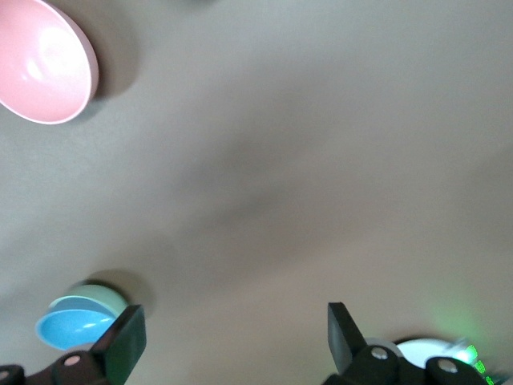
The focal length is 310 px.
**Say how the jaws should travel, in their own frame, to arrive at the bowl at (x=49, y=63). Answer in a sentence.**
Your fingertips get to the bowl at (x=49, y=63) if you move the hand 9.5 inches left, 7.6 inches up and 9.3 inches forward.

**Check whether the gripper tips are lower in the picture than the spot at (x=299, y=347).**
No.

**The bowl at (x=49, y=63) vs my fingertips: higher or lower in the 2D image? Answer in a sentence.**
In the 2D image, the bowl at (x=49, y=63) appears higher than the fingertips.

